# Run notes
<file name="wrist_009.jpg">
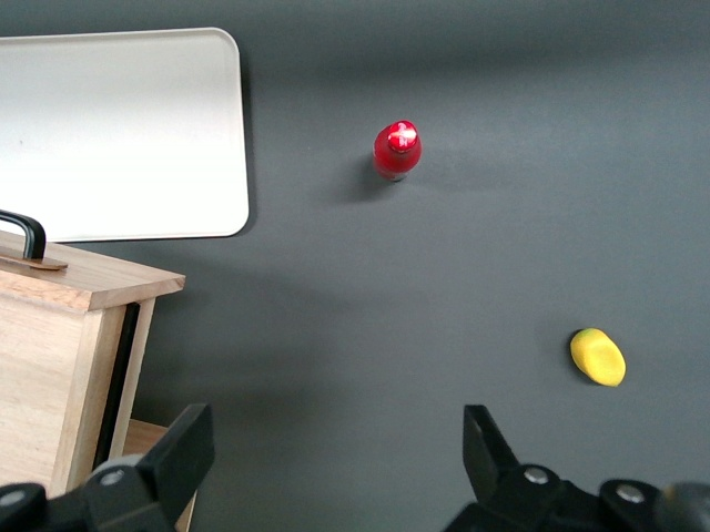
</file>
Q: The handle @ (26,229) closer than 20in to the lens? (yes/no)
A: Yes.
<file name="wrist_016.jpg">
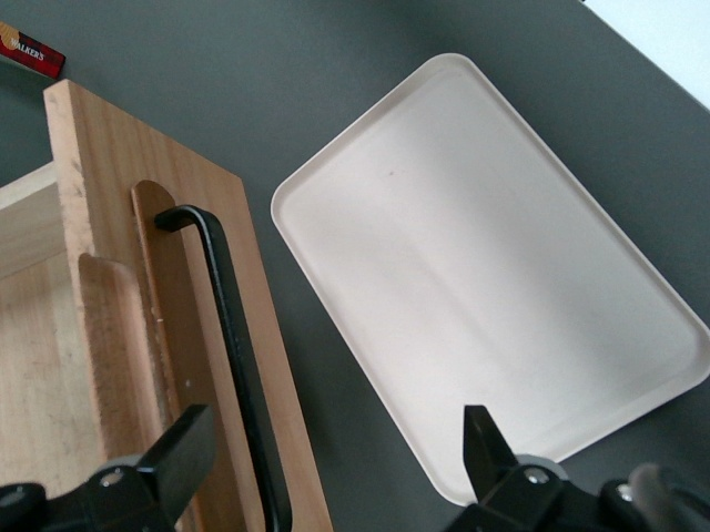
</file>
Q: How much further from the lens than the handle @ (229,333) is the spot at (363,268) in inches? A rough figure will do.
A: Approximately 11in.
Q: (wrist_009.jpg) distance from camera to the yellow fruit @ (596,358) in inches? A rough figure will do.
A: Approximately 22in.
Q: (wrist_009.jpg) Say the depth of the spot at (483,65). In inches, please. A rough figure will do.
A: Approximately 22in.
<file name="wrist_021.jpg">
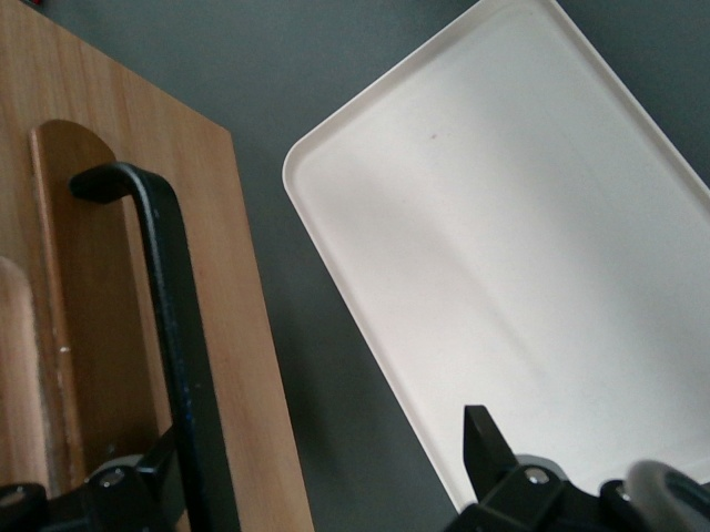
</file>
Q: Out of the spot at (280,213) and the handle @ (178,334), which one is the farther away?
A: The spot at (280,213).
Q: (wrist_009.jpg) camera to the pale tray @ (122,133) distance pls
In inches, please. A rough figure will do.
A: Approximately 22in.
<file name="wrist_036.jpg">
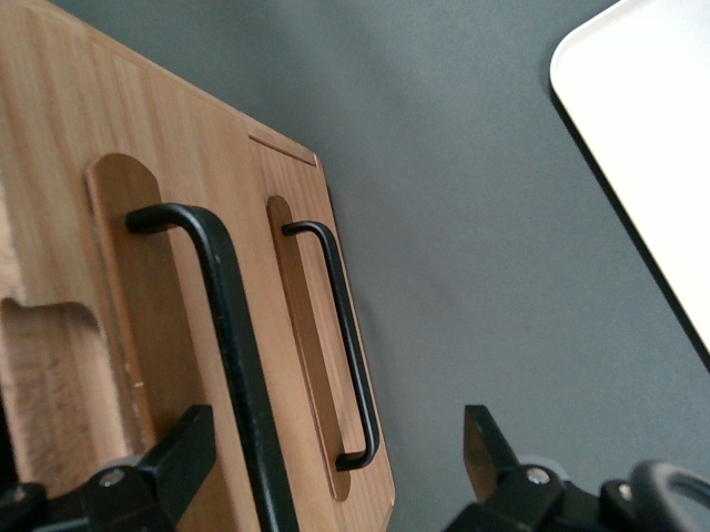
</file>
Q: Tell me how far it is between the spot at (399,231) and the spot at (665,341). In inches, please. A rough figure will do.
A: Approximately 9in.
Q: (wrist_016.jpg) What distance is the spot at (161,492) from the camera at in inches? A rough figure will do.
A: Approximately 4in.
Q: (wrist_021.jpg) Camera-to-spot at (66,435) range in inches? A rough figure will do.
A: Approximately 5in.
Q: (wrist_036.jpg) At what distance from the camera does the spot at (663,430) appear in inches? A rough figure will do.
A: Approximately 14in.
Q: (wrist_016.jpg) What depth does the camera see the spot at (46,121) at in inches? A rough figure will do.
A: Approximately 25in.
